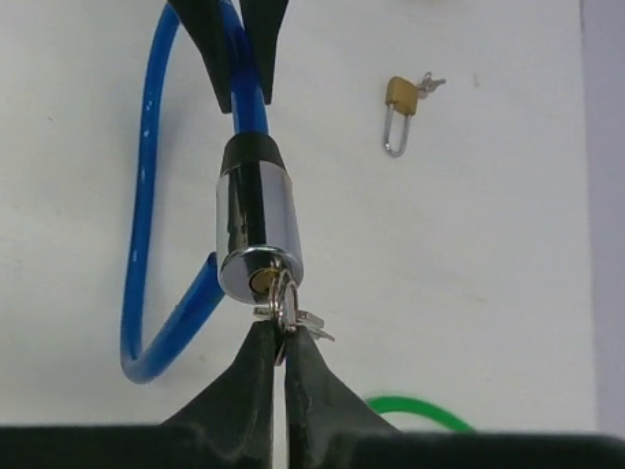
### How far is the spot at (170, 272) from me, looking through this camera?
~13.4 in

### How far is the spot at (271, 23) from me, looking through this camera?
~7.7 in

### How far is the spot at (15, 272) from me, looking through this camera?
~11.4 in

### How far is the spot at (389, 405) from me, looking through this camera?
~16.1 in

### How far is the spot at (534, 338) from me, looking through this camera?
~21.3 in

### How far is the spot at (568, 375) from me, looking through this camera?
~22.1 in

